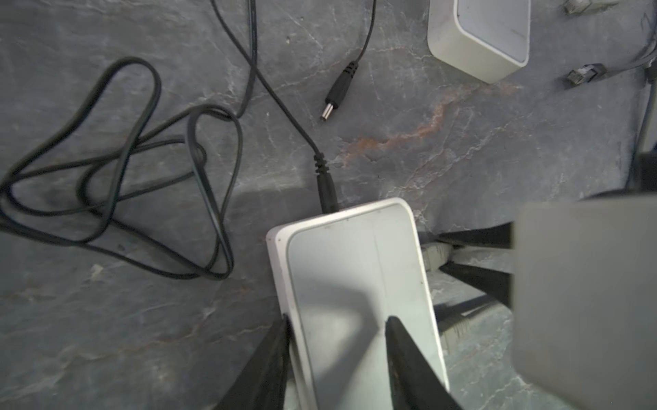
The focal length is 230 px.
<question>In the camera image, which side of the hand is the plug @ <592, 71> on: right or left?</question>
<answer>right</answer>
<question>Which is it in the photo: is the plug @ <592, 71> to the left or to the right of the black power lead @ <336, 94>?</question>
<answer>right</answer>
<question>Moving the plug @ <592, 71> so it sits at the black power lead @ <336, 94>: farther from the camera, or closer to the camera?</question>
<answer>closer</answer>
